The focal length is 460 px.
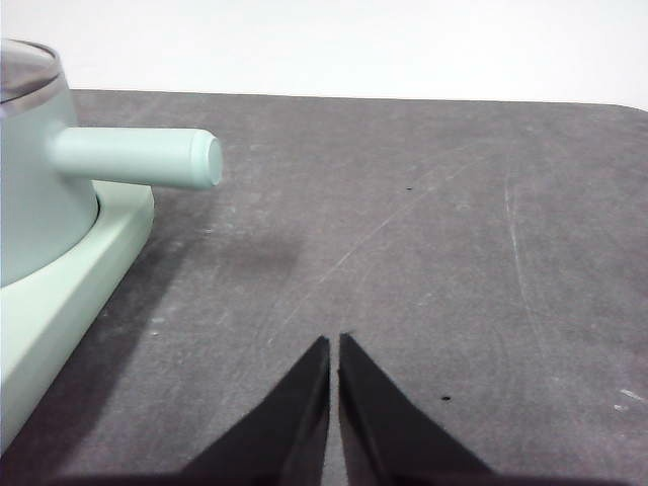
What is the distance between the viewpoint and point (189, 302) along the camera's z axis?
12.03 inches

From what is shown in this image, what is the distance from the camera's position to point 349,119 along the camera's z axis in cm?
60.7

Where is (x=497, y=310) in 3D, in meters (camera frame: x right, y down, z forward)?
(0.111, 0.046, 0.307)

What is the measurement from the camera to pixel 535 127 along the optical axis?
59.8 cm

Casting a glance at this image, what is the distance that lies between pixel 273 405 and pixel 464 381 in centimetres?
19.9

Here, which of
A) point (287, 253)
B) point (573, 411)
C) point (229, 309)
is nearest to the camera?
point (573, 411)

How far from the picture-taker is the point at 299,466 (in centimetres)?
7.7

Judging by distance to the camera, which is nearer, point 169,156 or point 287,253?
point 169,156

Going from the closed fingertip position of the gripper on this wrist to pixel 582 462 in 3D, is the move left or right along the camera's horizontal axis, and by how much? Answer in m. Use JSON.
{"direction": "right", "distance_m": 0.119}

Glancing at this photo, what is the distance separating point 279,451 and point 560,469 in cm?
20.0

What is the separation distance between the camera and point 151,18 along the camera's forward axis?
2.101 ft

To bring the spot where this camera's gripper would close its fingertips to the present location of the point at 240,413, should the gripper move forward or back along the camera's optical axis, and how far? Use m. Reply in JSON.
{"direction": "forward", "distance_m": 0.114}

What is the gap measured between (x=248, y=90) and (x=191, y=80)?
0.277 feet

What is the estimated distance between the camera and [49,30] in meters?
0.65

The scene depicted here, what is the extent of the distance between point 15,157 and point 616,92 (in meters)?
0.74

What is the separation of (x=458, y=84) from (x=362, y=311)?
1.592 ft

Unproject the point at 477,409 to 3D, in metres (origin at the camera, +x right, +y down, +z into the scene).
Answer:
(0.077, 0.089, 0.243)

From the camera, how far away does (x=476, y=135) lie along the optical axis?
568 mm

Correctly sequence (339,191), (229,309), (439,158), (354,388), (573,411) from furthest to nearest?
(439,158) > (339,191) > (229,309) > (573,411) > (354,388)

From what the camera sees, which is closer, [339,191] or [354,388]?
[354,388]

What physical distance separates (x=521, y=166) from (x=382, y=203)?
181 millimetres

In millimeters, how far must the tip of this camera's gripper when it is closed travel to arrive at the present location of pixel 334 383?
140

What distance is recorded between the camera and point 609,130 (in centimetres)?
59.8

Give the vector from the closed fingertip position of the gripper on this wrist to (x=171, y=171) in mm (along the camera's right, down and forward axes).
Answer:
(-81, -65, 106)

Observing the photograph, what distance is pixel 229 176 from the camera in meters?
0.46

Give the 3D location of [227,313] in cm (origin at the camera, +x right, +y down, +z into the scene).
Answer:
(-6.9, 4.7, 29.8)

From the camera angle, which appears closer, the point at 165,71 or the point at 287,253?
the point at 287,253
